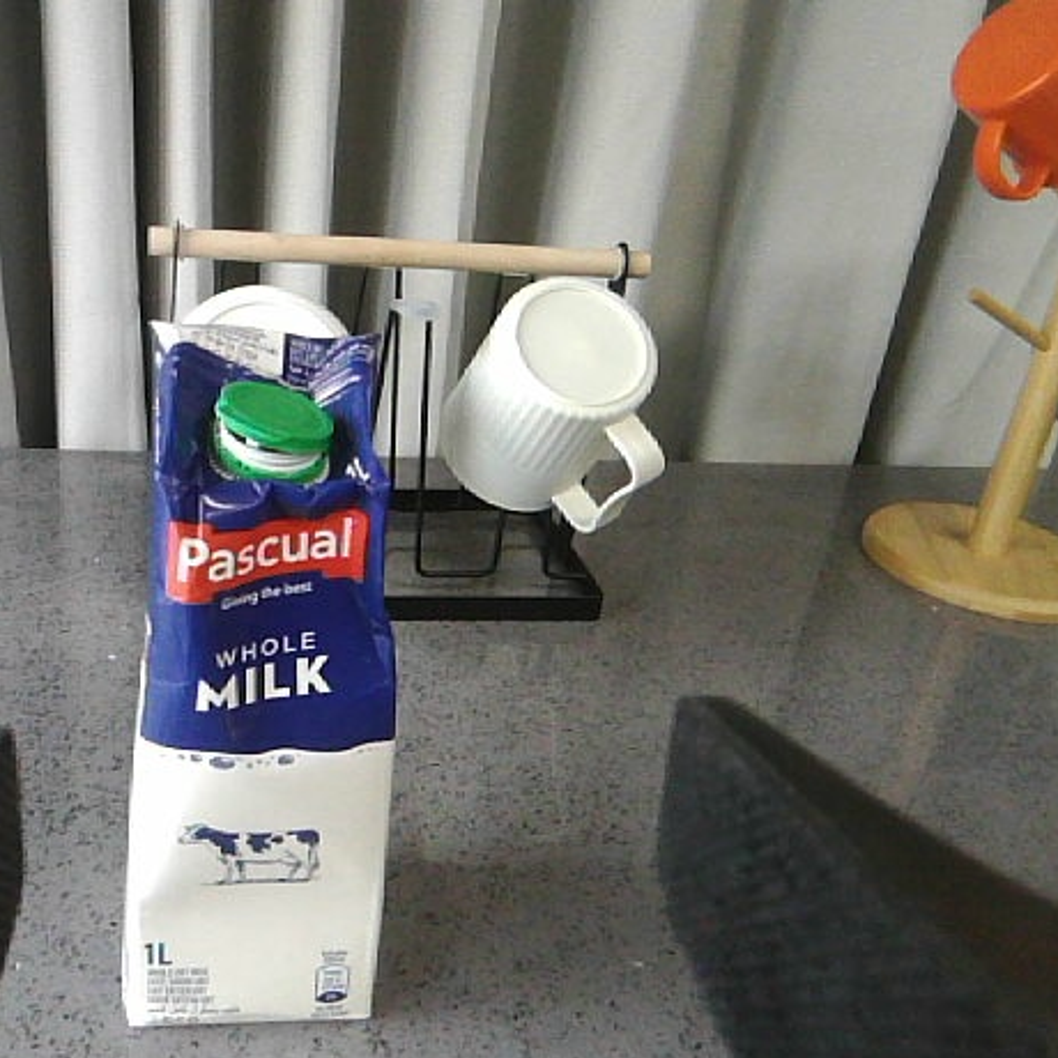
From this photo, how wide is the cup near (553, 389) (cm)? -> 10.0 cm.
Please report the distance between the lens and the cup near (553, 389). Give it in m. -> 0.497 m.
